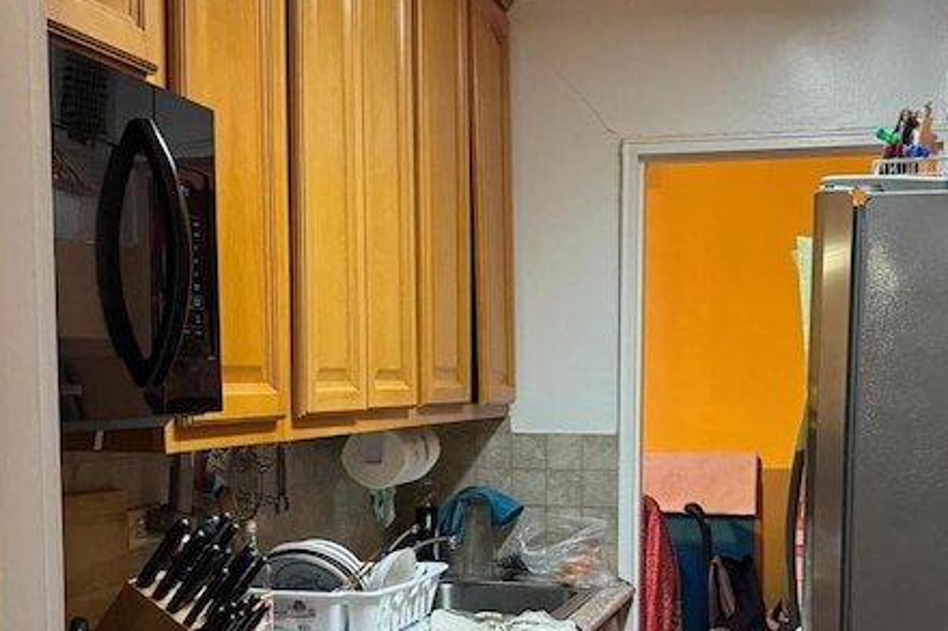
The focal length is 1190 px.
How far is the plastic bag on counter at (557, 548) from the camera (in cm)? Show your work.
Opposite edges: (503, 545), (612, 556)
Actual size ≈ 31.3 cm
Size in pixels = sqrt((612 - 503)^2 + (556 - 545)^2) = 110 px
Distance = focal length * actual size / size in pixels = 1190 * 31.3 / 110 = 338.6 cm
